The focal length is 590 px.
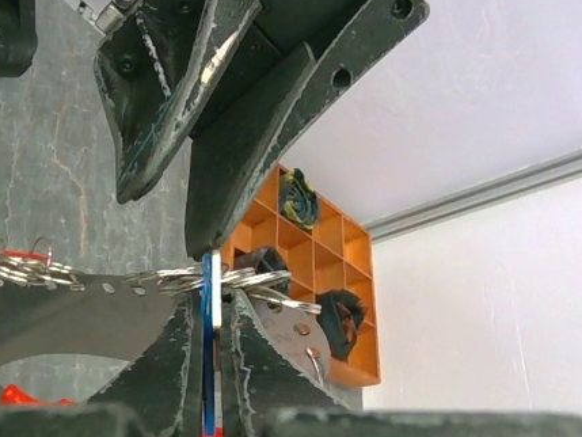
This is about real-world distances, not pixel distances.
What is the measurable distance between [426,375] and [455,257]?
0.657ft

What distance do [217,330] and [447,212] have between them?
95.8 centimetres

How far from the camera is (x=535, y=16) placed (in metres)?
0.75

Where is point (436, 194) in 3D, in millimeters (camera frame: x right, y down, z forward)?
(240, -39, 1025)

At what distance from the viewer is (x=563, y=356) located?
2.671 ft

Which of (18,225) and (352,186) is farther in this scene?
(352,186)

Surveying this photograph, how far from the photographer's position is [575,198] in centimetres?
91.9

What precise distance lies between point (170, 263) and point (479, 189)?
0.56 metres

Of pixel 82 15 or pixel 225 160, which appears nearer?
pixel 225 160

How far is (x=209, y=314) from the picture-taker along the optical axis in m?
0.12

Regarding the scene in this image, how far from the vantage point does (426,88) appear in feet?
2.78

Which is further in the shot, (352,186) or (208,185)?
(352,186)

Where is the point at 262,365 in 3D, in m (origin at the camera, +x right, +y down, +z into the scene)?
(-0.005, 0.024, 0.094)

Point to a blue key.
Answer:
(205,382)

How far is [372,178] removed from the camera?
1.00 metres

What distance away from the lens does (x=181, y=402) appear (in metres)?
0.08

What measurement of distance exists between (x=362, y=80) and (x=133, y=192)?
718 millimetres

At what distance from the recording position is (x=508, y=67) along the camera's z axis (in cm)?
81.5
